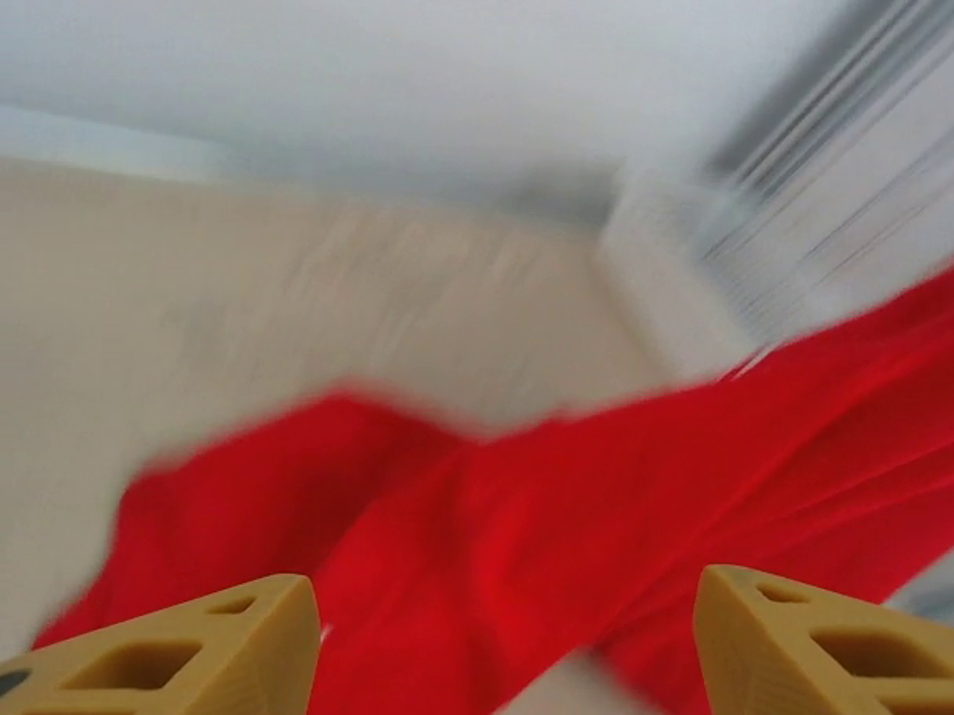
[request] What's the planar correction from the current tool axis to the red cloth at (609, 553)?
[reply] It's 5.0 cm right and 12.6 cm down in the gripper's frame.
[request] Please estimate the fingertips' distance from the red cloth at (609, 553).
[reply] Close to 20.0 cm.
